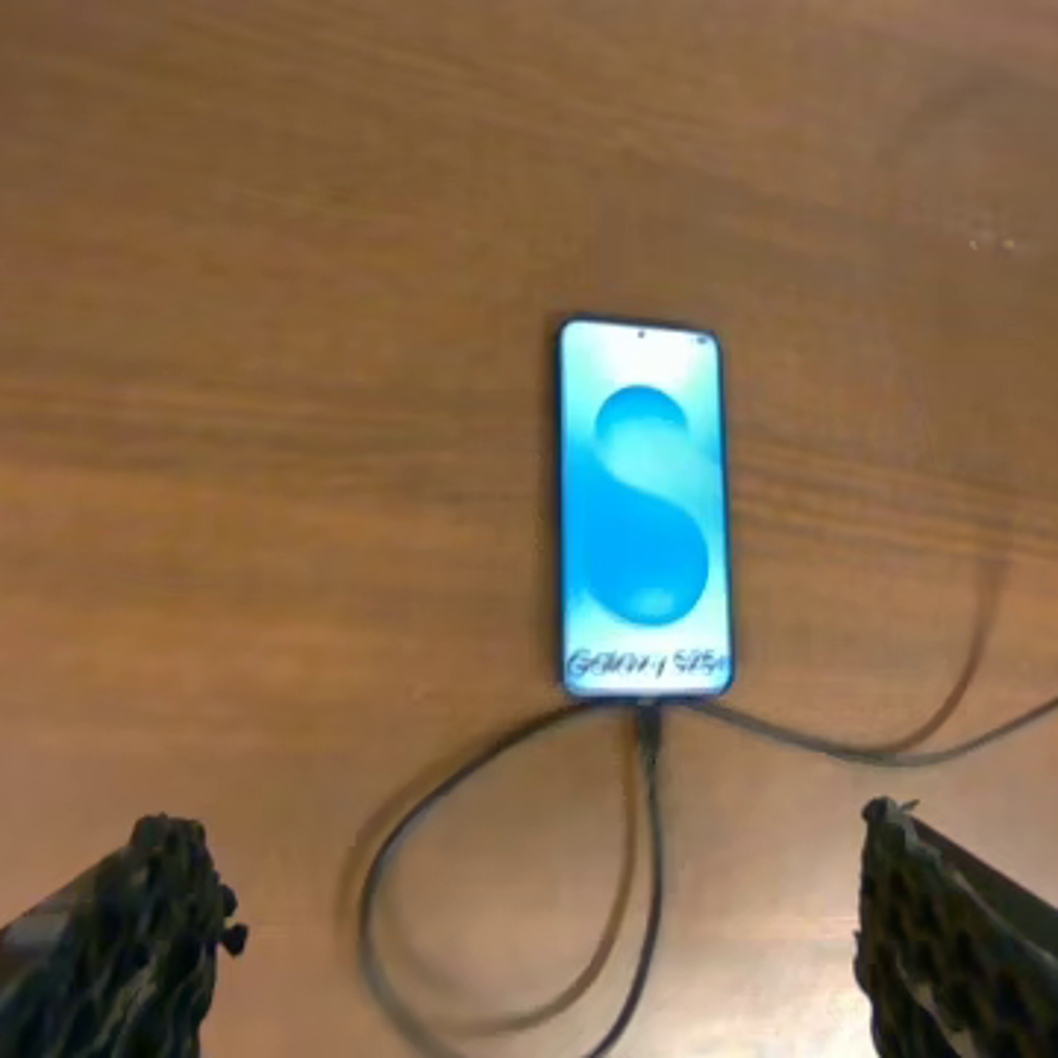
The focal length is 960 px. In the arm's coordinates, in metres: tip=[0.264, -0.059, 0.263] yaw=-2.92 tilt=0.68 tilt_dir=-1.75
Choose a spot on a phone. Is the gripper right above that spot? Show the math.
Phone: at (639, 368)
Spot straight below the gripper: (316, 733)
Error right in the picture: about 0.128 m
Error up in the picture: about 0.153 m
Picture right, in the arm's axes = (cos(yaw), sin(yaw)) = (cos(-2.92), sin(-2.92)) = (-0.976, -0.220)
Picture up, in the arm's axes = (-sin(yaw), cos(yaw)) = (0.220, -0.976)
Move = error right * picture right + error up * picture up = 0.128 * (-0.976, -0.220) + 0.153 * (0.220, -0.976) = (-0.091, -0.177) m
Goal = tip + move = (0.264, -0.059) + (-0.091, -0.177) = (0.173, -0.236) m
Distance to move = sqrt((-0.091)^2 + (-0.177)^2) = 0.199 m
Lined up (within 0.02 m)? 0.199 >= 0.02, so no
